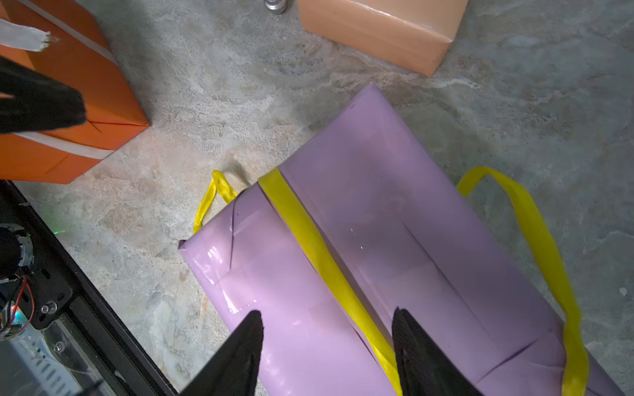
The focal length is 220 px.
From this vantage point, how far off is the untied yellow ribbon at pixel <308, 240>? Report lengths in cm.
13.3 centimetres
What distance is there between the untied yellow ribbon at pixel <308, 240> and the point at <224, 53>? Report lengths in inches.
10.6 inches
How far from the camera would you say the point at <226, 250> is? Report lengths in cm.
13.9 centimetres
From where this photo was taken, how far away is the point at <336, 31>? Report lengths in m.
0.256 metres
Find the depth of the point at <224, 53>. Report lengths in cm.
28.1 centimetres
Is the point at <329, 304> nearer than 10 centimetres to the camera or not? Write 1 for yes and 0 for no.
0
